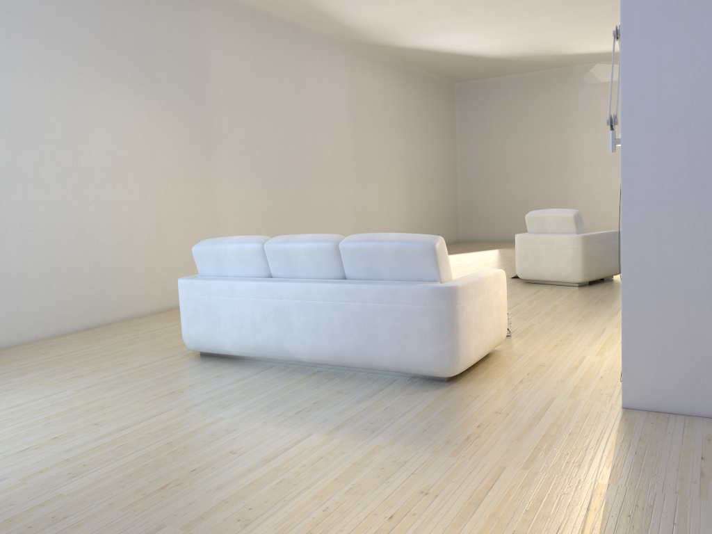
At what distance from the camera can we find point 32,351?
4.89 m

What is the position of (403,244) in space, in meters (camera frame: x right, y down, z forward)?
(0.27, -0.13, 3.53)

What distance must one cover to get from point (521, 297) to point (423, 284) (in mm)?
3109

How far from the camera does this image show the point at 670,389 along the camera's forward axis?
2.86m

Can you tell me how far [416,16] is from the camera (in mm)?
8621

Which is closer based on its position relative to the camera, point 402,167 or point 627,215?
point 627,215

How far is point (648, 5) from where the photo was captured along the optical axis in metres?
2.72

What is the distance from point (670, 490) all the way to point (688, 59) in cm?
179

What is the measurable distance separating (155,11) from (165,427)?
495 cm

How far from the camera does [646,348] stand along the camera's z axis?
2.89 metres

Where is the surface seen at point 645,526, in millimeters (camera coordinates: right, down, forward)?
(904, 811, 1926)

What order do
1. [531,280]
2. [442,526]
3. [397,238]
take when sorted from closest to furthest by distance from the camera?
1. [442,526]
2. [397,238]
3. [531,280]

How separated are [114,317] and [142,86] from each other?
2.34 m

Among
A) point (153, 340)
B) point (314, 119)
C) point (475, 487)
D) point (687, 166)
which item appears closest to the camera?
point (475, 487)

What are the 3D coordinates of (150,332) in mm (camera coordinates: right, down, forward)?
(-1811, 573, 5436)

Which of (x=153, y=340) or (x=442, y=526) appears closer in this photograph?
(x=442, y=526)

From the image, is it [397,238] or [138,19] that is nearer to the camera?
[397,238]

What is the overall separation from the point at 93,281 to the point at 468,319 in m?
3.86

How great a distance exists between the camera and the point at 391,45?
1018cm

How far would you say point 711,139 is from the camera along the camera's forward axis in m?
2.66

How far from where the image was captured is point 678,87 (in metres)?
2.70

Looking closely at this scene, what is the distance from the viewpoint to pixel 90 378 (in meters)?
3.99

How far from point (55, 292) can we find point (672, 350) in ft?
16.0
